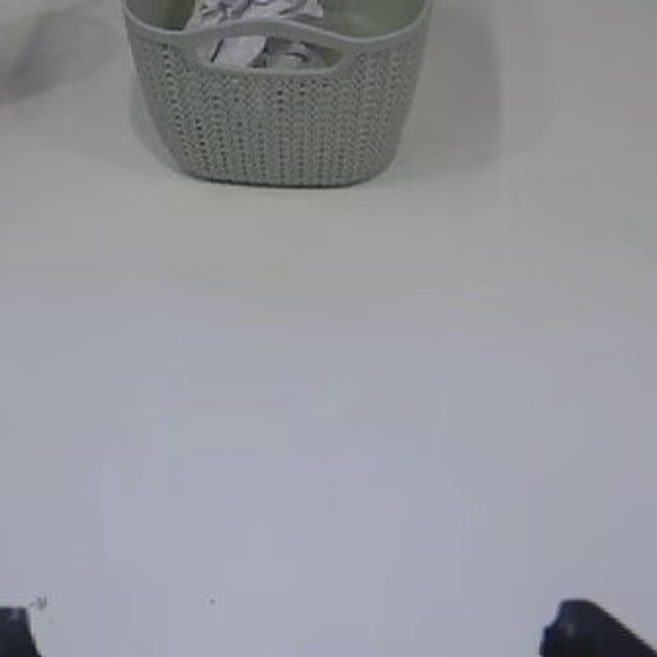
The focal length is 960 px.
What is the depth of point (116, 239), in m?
0.494
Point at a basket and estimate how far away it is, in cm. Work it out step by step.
Position in the image: (274, 87)
Endpoints: (141, 93), (413, 93)
Apparent size = 413 - 141 = 272 px
True size ≈ 13.9 cm
Distance = focal length * true size / apparent size = 960 * 13.9 / 272 = 49.1 cm
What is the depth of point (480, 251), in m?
0.486
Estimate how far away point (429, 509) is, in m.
0.390
